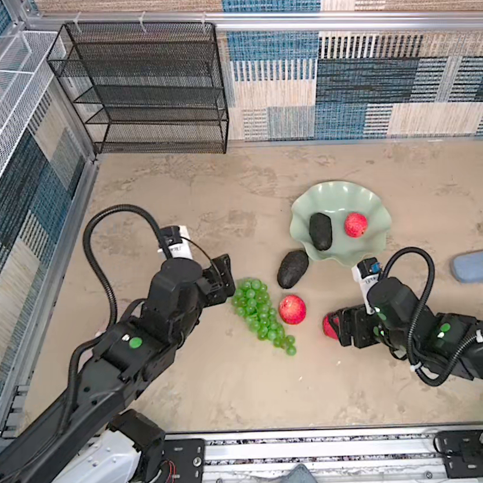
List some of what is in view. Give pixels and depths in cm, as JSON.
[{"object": "red apple", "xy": [292, 309], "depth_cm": 87.6}, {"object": "dark avocado near bowl", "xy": [294, 265], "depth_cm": 93.3}, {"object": "green grape bunch", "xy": [250, 298], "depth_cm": 88.7}, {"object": "black wire shelf rack", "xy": [134, 87], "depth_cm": 112.4}]
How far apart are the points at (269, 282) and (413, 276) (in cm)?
31.7
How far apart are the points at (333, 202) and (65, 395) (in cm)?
70.8
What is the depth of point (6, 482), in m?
0.425
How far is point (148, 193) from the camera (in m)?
1.149
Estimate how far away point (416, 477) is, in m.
0.744
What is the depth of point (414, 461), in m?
0.762
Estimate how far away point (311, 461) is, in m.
0.761
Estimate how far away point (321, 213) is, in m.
1.037
